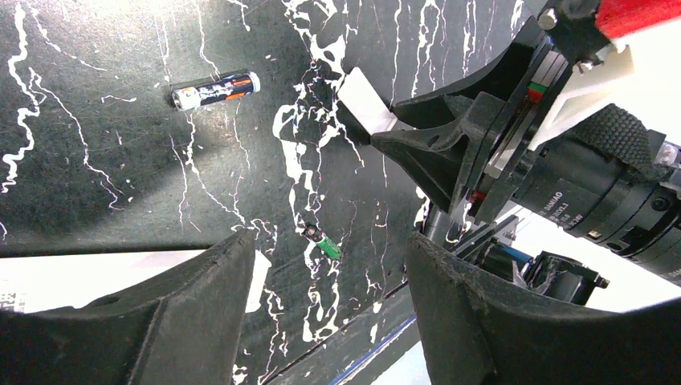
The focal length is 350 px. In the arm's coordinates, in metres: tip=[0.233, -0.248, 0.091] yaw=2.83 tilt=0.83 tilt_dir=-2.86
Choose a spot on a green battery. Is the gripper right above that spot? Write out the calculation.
Green battery: pixel (313, 233)
Spot straight below the gripper: (239, 183)
Error right in the image ≈ 0.051 m
Error up in the image ≈ -0.053 m
Image right, in the arm's axes = (cos(yaw), sin(yaw)) = (cos(2.83), sin(2.83)) = (-0.952, 0.307)
Image up, in the arm's axes = (-sin(yaw), cos(yaw)) = (-0.307, -0.952)
Move = error right × image right + error up × image up = 0.051 × (-0.952, 0.307) + (-0.053) × (-0.307, -0.952) = (-0.032, 0.066) m
New position = tip + move = (0.233, -0.248) + (-0.032, 0.066) = (0.201, -0.182) m
Length of the move = √((-0.032)² + 0.066²) = 0.073 m
Lined up (within 0.02 m)? 0.073 ≥ 0.02, so no
